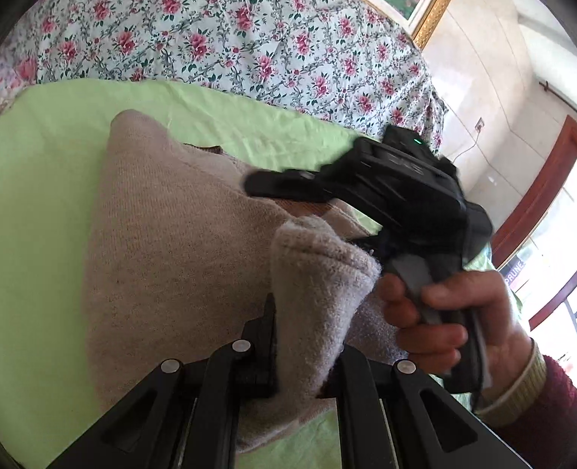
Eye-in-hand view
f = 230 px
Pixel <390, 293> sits 14 centimeters from the camera.
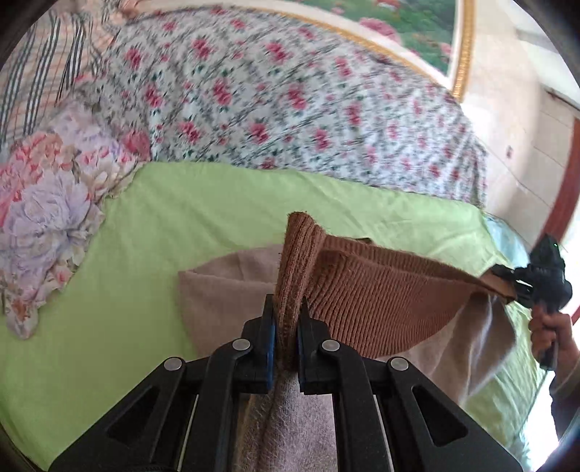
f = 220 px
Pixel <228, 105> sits 37 centimeters from the camera.
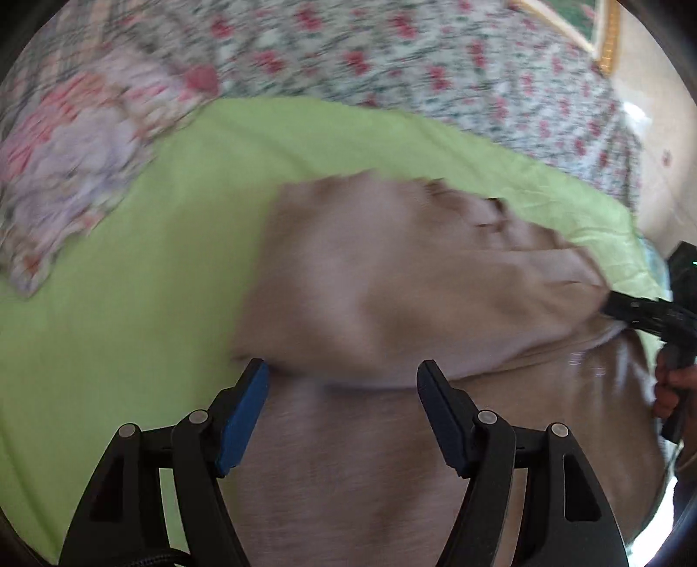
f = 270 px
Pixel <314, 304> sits 17 centimeters from the camera.
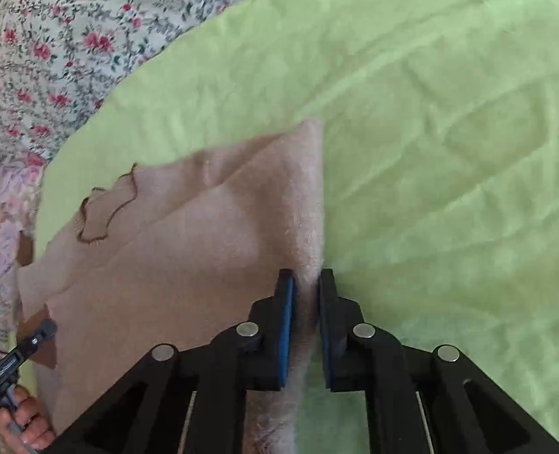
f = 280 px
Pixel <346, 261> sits 12 centimeters from the camera.
